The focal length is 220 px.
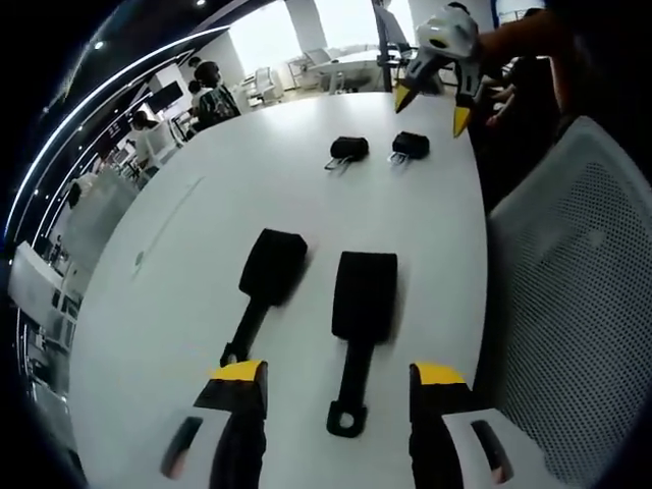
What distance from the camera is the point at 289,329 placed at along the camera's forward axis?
19.2 centimetres

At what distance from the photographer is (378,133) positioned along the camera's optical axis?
339 mm

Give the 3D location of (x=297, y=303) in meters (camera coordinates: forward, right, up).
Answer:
(0.205, -0.037, -0.042)

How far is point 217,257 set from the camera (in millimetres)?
262

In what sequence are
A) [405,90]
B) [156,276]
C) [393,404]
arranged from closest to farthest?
[393,404]
[405,90]
[156,276]

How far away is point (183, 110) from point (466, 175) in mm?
4321

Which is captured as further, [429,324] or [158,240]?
[158,240]

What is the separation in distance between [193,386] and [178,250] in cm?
22.6

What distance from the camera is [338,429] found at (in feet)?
0.444

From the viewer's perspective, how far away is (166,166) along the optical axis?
0.615m

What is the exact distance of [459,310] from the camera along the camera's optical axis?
16.7 cm

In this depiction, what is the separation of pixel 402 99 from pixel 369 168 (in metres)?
0.133

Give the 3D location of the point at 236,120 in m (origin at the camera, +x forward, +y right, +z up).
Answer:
(0.629, -0.374, 0.527)

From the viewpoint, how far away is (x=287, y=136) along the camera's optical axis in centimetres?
40.9

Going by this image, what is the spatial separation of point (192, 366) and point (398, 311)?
23.7 cm

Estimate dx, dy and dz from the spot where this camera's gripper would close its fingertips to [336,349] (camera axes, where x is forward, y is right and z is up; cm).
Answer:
(5.9, -0.3, -1.9)

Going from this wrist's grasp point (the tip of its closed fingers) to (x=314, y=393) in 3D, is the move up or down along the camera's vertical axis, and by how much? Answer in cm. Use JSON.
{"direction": "down", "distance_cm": 5.6}

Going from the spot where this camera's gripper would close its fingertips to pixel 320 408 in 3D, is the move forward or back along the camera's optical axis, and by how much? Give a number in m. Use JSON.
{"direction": "forward", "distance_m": 0.035}

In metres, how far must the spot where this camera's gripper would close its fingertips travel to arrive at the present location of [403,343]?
0.075

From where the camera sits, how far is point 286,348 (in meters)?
0.183

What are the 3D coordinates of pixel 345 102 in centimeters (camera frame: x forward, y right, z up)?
(47.3, 2.8, 42.9)

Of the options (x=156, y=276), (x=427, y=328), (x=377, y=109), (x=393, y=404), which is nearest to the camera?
(x=393, y=404)

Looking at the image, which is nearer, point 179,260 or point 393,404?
point 393,404

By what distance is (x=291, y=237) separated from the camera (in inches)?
8.38

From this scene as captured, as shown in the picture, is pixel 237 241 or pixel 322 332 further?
pixel 237 241

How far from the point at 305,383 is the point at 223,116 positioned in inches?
126.53

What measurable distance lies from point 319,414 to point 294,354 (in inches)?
2.35
